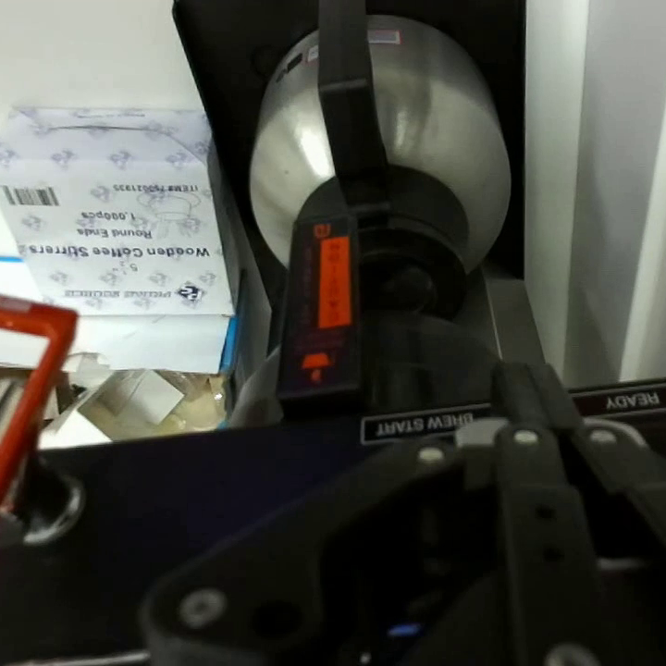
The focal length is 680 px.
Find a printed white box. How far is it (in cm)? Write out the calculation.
Position in the image: (95, 172)
Edges: (1, 210), (214, 213)
Size in the image = √((214 - 1)² + (213 - 210)²) = 213 px
True size ≈ 14.3 cm
Distance = focal length × true size / size in the image = 680 × 14.3 / 213 = 45.7 cm
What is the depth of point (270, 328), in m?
0.581
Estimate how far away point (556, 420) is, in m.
0.138
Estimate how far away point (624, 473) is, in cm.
11.6
